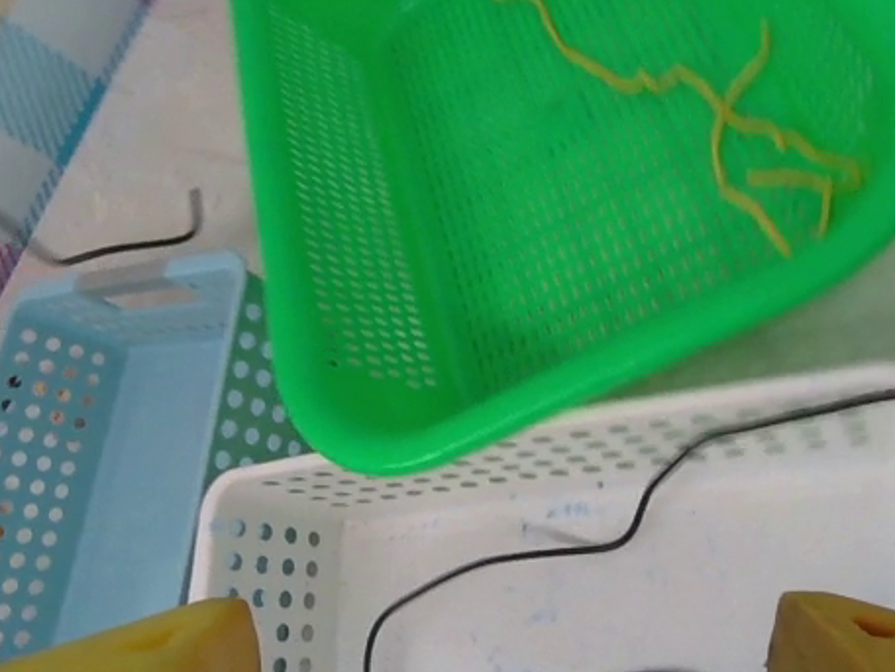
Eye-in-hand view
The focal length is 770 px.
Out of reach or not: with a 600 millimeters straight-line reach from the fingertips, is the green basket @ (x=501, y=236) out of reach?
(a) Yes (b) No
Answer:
(b) No
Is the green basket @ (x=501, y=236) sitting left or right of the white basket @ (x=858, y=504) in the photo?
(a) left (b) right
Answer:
(a) left
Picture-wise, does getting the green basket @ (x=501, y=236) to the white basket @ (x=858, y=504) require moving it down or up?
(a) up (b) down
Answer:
(b) down
